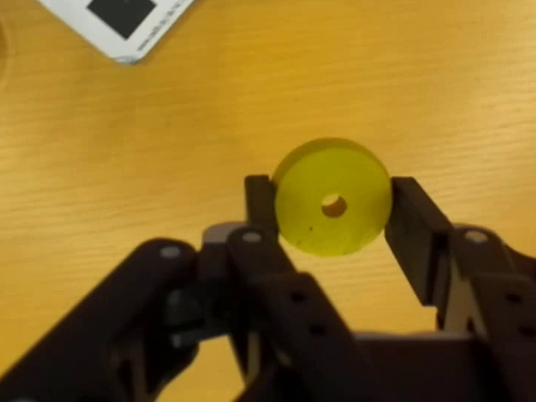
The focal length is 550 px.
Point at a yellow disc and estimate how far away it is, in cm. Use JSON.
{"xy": [331, 177], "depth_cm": 16.3}
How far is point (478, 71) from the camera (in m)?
0.24
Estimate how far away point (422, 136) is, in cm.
24.9
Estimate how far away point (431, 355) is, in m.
0.09
